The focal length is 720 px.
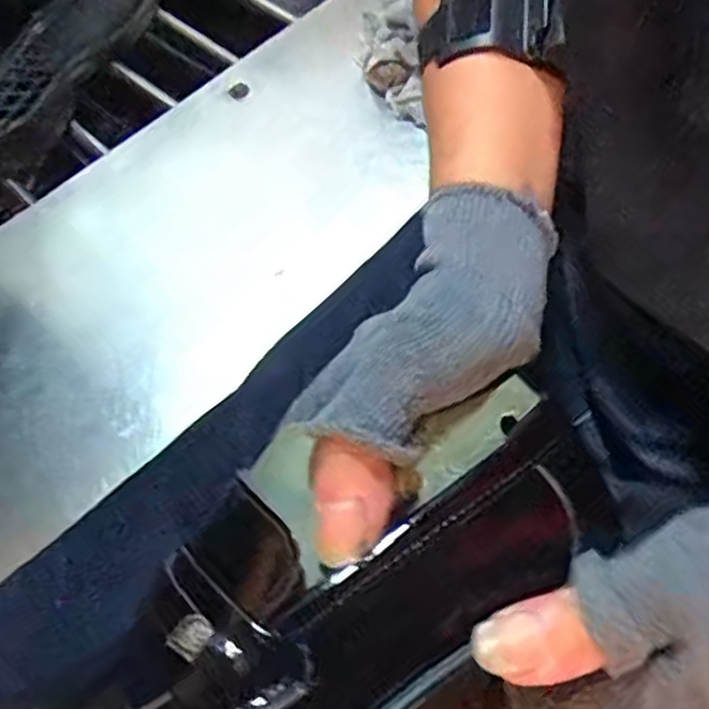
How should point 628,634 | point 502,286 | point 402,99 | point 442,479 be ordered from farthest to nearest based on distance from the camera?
point 402,99 → point 502,286 → point 442,479 → point 628,634

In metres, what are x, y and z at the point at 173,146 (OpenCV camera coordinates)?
(-0.125, -0.144, 0.496)

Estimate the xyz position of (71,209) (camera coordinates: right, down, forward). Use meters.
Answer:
(-0.185, -0.095, 0.474)

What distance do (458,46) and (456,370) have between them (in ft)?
0.521

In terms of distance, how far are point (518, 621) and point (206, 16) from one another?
78.9cm

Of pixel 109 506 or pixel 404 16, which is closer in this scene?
pixel 109 506

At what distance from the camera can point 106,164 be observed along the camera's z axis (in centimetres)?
48.9

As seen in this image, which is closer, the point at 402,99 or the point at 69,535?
the point at 69,535

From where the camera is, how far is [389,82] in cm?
48.5

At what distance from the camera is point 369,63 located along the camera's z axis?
48.4 centimetres

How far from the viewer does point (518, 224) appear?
0.973 ft

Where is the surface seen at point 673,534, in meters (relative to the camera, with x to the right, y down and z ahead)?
(0.106, 0.060, 0.238)

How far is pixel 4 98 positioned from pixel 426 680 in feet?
1.773

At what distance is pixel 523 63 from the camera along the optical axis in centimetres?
31.3

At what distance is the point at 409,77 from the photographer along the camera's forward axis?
1.557 ft

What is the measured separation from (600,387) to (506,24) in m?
0.170

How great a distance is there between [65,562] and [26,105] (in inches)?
14.99

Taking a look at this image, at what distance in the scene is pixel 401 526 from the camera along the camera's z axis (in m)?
0.238

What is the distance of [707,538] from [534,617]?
6.3 centimetres

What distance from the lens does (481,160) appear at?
298 millimetres

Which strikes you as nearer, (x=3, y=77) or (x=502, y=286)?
(x=502, y=286)

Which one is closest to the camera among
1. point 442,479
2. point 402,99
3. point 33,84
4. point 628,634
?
point 628,634

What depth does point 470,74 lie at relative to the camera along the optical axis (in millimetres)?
307
